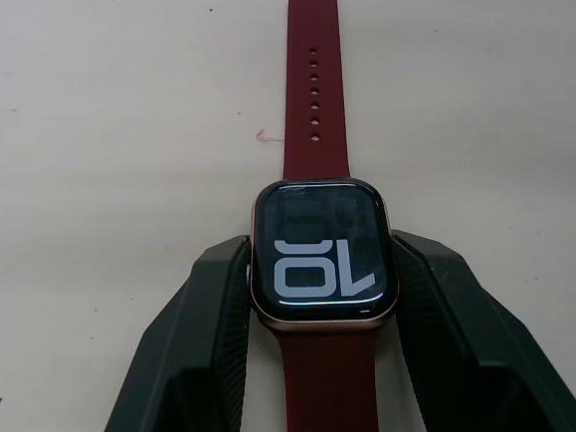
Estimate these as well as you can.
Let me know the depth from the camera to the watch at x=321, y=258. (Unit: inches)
3.6 inches.
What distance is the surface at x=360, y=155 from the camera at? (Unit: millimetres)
121 millimetres.
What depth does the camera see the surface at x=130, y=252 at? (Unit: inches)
4.2 inches.
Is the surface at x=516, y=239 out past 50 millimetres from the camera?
Yes.
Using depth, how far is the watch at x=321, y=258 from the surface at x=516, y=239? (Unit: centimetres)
5.9 centimetres.
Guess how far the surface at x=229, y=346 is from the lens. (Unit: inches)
2.6 inches.
